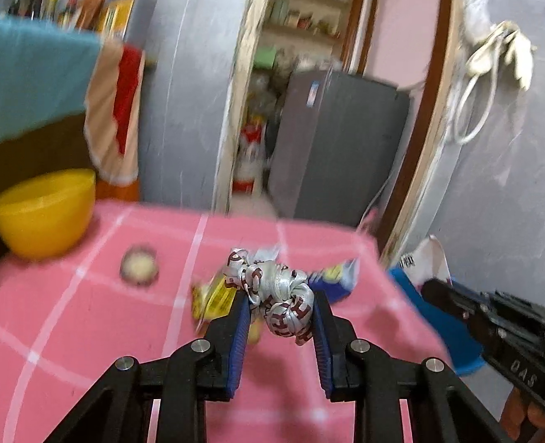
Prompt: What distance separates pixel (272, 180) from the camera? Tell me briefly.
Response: It's roughly 155.0 cm from the lens.

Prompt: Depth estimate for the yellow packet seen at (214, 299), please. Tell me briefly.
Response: 18.2 cm from the camera.

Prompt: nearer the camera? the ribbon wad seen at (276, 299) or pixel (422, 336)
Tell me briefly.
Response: The ribbon wad seen at (276, 299), it seems.

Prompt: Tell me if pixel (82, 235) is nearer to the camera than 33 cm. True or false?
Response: True

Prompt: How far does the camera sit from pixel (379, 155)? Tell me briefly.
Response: I'd say 116.6 cm.

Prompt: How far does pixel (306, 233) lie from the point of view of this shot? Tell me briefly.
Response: It's roughly 35.5 cm from the lens.

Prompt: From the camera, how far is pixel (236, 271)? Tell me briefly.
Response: I'd say 13.1 cm.

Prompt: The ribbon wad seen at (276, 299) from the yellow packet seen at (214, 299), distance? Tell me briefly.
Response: Somewhere around 8.9 cm.

